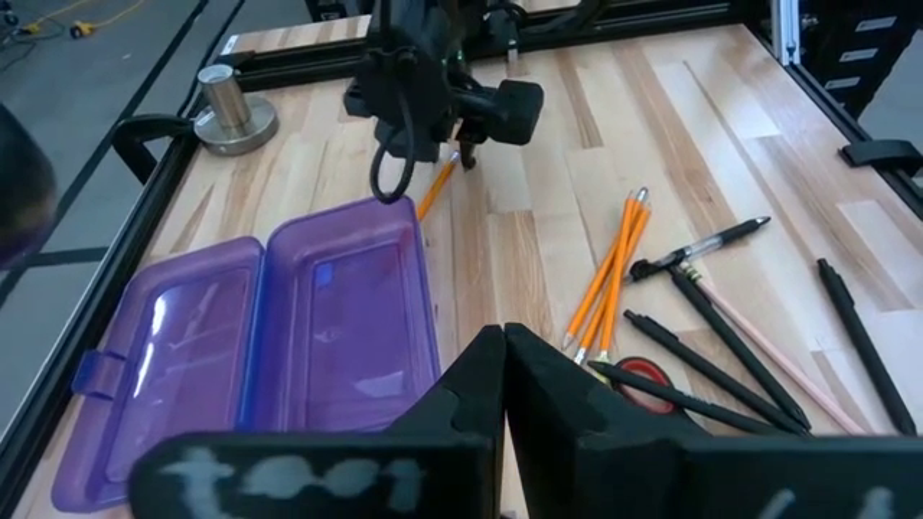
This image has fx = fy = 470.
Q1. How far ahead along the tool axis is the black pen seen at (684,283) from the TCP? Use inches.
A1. 9.8 in

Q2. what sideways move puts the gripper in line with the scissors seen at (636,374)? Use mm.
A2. 108 mm right

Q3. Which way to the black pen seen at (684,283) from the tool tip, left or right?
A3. right

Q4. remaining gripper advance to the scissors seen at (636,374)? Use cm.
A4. 18.1 cm

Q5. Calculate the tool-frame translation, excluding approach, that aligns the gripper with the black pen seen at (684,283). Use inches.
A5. 6.5 in right; 3.4 in down

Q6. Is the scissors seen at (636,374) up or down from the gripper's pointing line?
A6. down

